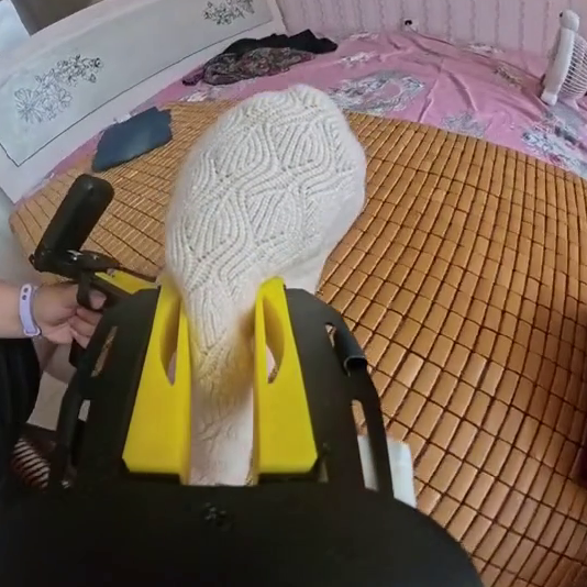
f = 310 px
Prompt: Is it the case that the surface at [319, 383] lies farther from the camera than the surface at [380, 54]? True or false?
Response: False

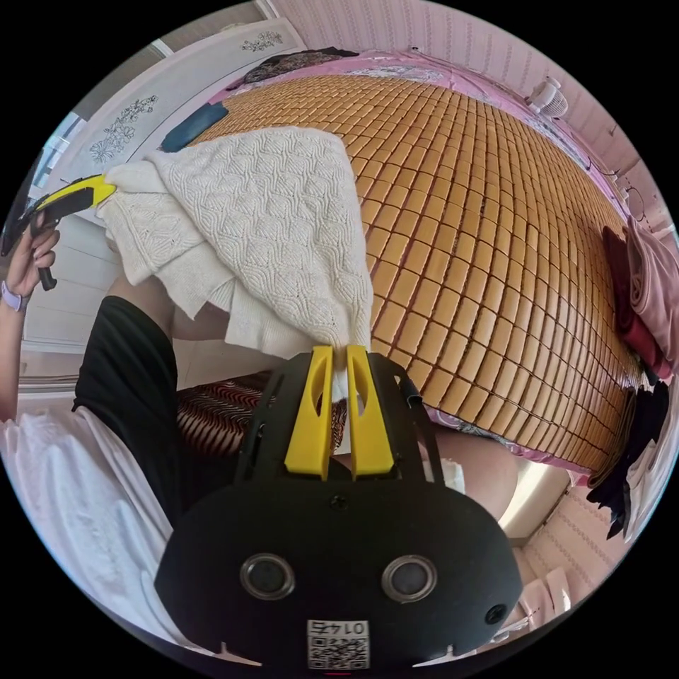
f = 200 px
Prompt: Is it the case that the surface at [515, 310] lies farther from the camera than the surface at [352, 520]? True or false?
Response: True

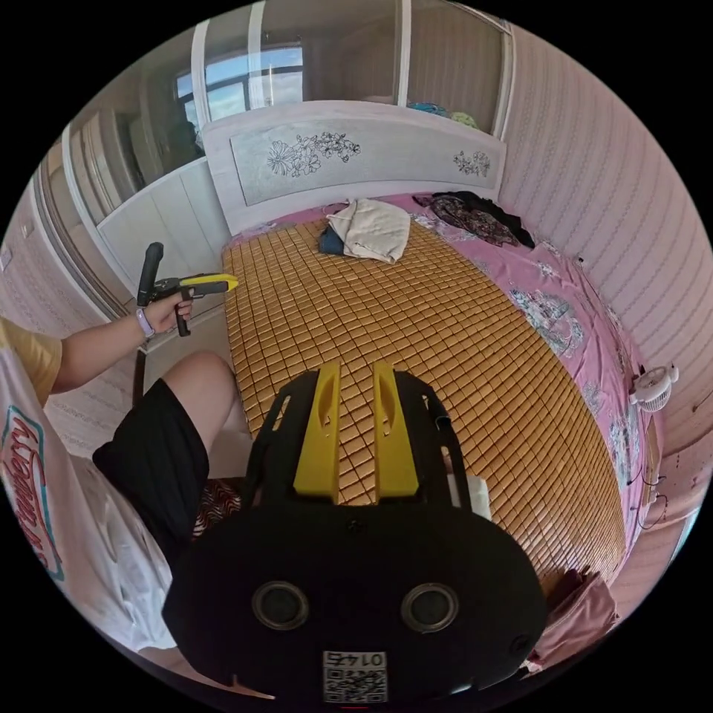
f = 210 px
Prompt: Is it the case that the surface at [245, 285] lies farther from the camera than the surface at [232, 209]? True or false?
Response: False

